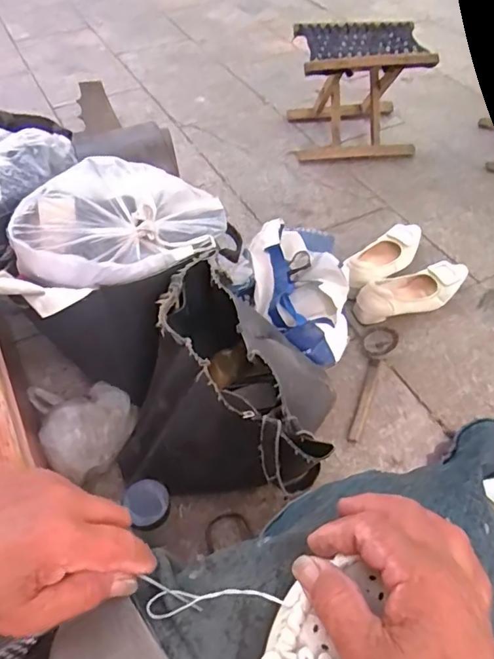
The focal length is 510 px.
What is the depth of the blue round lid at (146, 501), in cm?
65.9
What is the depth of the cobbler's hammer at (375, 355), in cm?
86.6
